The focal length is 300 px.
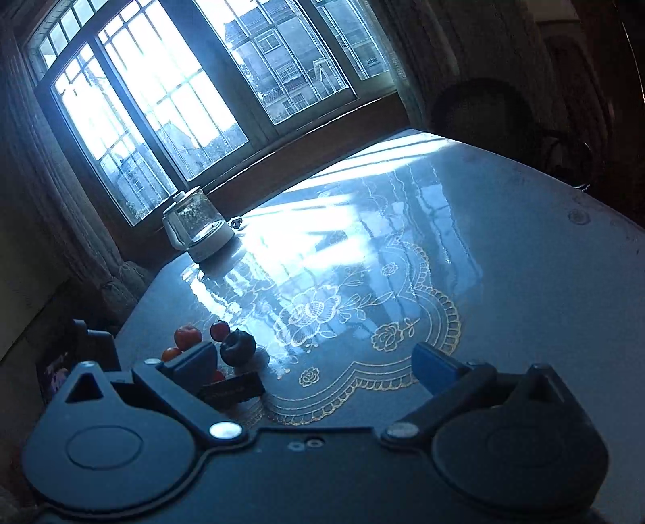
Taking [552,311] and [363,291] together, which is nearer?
[552,311]

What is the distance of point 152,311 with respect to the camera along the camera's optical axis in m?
0.658

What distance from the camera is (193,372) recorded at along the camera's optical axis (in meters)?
0.104

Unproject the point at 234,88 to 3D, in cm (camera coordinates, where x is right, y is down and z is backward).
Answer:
(-36.5, -83.0, -111.4)

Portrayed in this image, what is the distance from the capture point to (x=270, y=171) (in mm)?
1221

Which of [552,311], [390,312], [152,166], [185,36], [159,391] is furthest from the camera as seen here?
[152,166]

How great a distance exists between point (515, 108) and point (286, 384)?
1.302m

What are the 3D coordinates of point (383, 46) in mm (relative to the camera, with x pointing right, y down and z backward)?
(250, -860, -871)

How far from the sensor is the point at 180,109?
1.186 meters

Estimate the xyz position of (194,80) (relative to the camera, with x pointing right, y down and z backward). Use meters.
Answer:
(-0.583, -0.927, -1.119)

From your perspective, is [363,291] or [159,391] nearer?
[159,391]

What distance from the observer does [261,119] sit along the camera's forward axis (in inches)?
46.97

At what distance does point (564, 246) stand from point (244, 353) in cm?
33.5

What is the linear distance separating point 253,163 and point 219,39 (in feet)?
2.101

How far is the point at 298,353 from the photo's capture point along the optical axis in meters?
0.289

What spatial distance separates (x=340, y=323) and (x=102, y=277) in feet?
4.665

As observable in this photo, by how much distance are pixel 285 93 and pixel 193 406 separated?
140.4 cm

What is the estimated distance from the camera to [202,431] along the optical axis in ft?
0.179

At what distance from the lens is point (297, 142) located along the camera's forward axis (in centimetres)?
115.6

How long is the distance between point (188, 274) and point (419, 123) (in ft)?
3.212

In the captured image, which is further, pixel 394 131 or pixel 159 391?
pixel 394 131

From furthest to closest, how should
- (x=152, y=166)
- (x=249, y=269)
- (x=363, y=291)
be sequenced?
(x=152, y=166) → (x=249, y=269) → (x=363, y=291)

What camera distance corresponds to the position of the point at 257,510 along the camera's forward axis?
36mm
